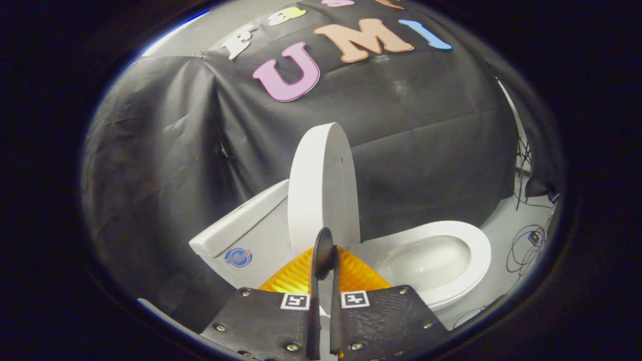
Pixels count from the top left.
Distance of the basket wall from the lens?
basket wall not found
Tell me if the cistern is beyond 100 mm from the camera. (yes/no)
yes
